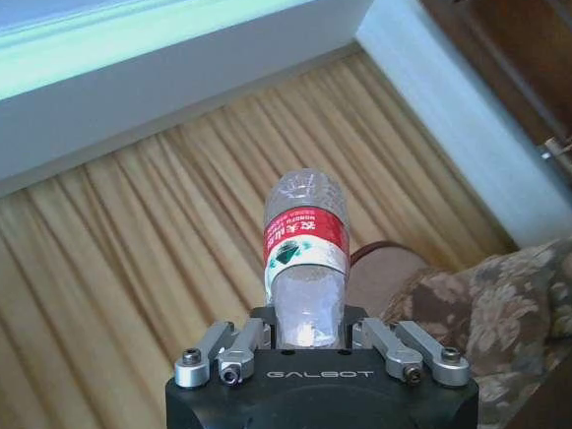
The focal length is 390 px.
Q: Distance of pixel 493,357 from the lens in feet? Digits only.
A: 4.1
Q: Where along the depth axis is pixel 136,294, counting from the camera in feet? Digits only.
A: 6.7
Q: Taking depth into account, what's the distance between pixel 41,1 and pixel 175,296 in feet? Digits only.
A: 4.7
Q: Work out how far pixel 7,51 is from the camera's viewpoint. Give it in feet. Digits only.
A: 4.8
Q: Can you tell if pixel 55,204 is more than 10 feet away from the camera? Reply YES or NO.
A: NO
Q: Do you think pixel 109,119 or pixel 41,1 is closer to the camera?
A: pixel 41,1
